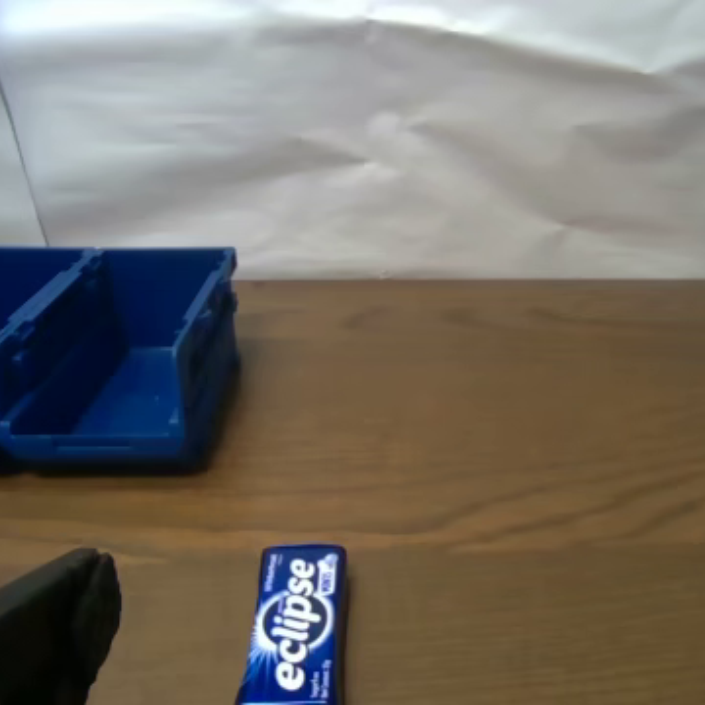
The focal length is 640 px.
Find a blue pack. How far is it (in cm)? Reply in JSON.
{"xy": [298, 623], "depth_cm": 25.8}
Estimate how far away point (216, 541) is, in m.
0.325
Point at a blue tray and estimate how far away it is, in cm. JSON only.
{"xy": [42, 353], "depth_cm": 36.6}
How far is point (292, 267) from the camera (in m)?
0.604
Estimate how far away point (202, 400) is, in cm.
37.4
